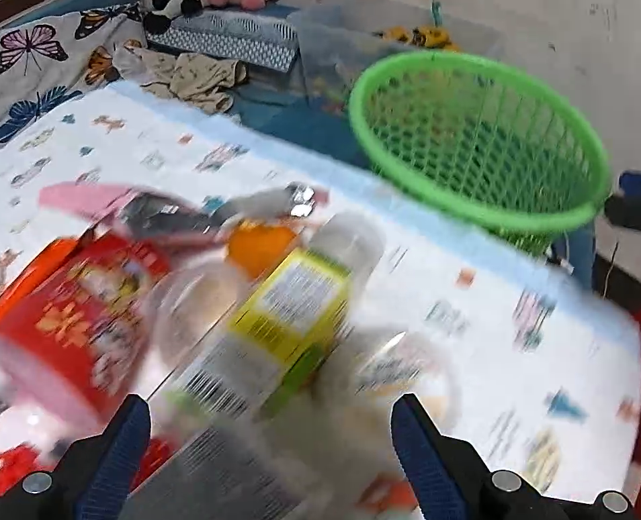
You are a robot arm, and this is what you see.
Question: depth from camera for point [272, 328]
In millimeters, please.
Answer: That's 184 millimeters.

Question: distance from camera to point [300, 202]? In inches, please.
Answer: The camera is 11.8 inches from point [300, 202].

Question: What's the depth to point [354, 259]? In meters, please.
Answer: 0.219 meters or so.

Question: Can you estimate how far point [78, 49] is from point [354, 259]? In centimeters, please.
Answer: Roughly 110.1 centimeters in a straight line.

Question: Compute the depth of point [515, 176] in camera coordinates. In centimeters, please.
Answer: It's 49.0 centimeters away.

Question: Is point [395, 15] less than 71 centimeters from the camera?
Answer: no

